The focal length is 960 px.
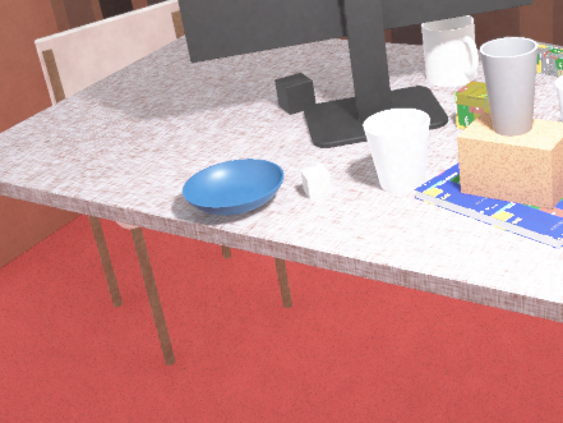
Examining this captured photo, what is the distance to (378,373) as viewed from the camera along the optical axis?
8.069 feet

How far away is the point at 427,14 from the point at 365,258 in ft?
1.60

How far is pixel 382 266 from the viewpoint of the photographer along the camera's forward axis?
1179 mm

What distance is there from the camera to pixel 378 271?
1187mm

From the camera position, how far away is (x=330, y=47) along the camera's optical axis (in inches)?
74.87

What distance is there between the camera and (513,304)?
1.09 metres

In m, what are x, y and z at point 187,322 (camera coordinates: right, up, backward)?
(-0.273, -0.322, -2.805)

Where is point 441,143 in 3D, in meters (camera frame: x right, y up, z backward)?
(0.243, 0.103, -1.443)

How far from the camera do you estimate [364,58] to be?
148.2 centimetres

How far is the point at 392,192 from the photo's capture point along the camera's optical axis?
133.0 centimetres

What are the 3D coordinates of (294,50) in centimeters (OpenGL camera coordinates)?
(2.6, 32.4, -192.1)

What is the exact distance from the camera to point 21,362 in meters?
2.77

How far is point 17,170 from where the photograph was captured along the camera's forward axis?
1.60 m
